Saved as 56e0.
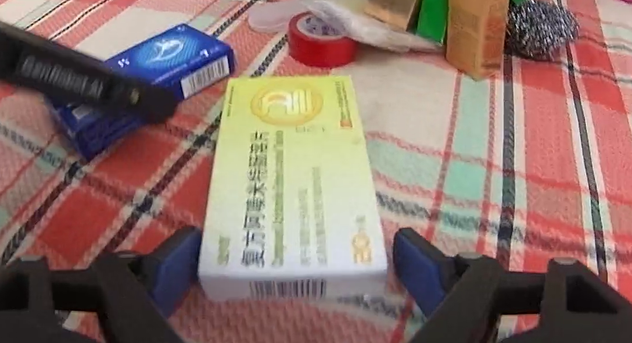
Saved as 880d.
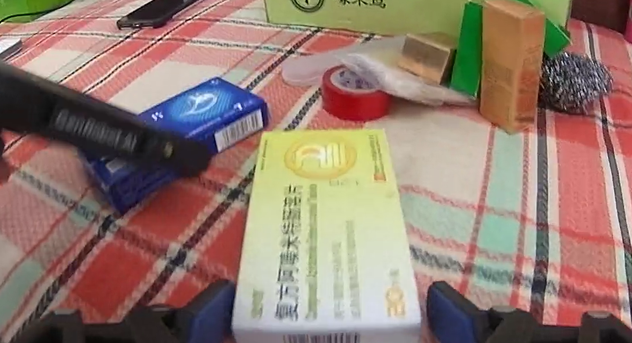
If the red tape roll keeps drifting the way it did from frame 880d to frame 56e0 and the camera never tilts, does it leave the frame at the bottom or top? Top
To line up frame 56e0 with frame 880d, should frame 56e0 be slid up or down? Down
